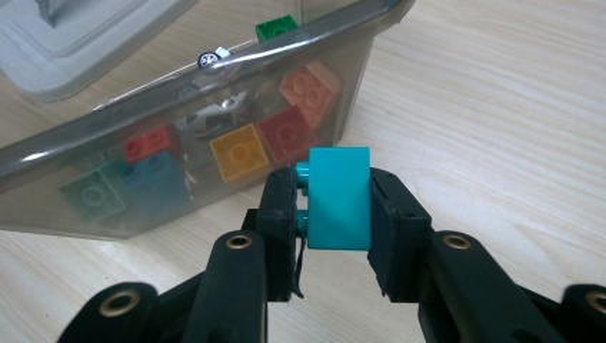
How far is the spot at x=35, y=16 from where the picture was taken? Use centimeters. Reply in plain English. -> The spot at x=35, y=16 sits 30.2 centimeters from the camera.
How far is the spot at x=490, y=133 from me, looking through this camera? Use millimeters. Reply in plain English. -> The distance between the lens and the spot at x=490, y=133 is 225 millimeters.
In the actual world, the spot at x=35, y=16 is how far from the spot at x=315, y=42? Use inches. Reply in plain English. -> A string stretched from the spot at x=35, y=16 to the spot at x=315, y=42 would measure 13.7 inches.
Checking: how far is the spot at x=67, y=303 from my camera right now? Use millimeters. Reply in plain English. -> The camera sees the spot at x=67, y=303 at a depth of 203 millimeters.
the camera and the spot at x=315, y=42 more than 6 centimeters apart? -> Yes.
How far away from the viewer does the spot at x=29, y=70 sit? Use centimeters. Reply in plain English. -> The spot at x=29, y=70 lies at roughly 27.6 centimeters from the camera.
